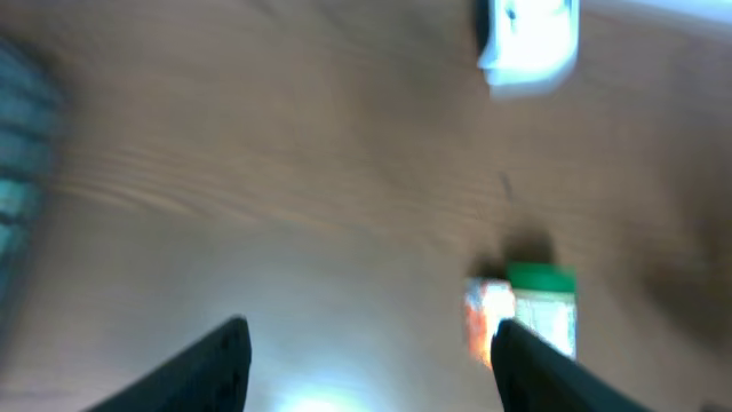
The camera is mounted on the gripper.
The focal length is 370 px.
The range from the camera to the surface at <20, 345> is 342 millimetres.
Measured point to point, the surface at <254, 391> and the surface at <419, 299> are 188 millimetres apart.
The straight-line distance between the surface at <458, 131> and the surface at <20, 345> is 478 millimetres.
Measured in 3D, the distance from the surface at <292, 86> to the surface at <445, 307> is 285 millimetres.
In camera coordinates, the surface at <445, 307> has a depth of 394 millimetres.
